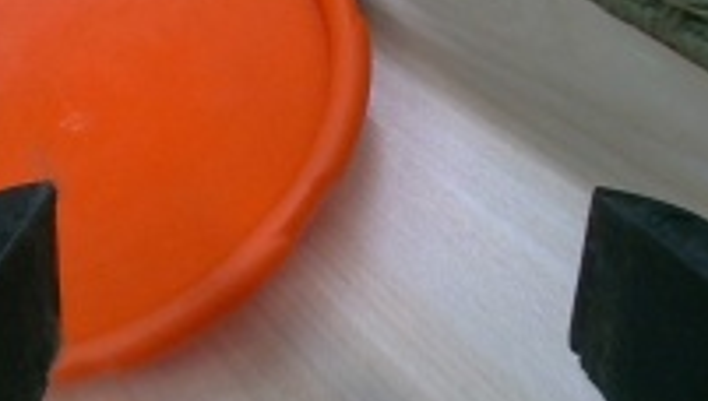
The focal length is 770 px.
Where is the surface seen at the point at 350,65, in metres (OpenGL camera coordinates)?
(-0.001, 0.029, -0.166)

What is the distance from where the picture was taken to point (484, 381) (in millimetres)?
154

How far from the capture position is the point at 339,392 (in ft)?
0.508

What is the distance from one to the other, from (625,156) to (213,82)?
0.095 meters

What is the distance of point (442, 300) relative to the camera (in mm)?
163

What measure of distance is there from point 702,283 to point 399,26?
13.2 cm

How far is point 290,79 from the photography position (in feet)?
0.588

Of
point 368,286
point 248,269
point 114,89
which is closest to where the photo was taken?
point 248,269

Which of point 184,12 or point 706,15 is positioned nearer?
point 706,15

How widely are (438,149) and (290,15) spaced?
1.91 inches

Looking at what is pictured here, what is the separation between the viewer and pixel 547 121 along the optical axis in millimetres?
182

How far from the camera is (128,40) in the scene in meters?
0.195

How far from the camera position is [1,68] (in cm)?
19.3

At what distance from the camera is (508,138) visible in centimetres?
18.0

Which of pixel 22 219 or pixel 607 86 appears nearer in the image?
pixel 22 219

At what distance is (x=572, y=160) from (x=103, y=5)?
0.126m

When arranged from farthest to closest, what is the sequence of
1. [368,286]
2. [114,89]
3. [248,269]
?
[114,89] → [368,286] → [248,269]

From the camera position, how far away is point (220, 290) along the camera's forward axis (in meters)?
0.143

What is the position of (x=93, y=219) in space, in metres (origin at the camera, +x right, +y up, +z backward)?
(-0.061, -0.005, -0.173)

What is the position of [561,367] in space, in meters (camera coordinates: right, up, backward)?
(0.039, -0.032, -0.155)

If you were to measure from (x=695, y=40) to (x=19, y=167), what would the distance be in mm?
160

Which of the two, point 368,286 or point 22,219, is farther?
point 368,286
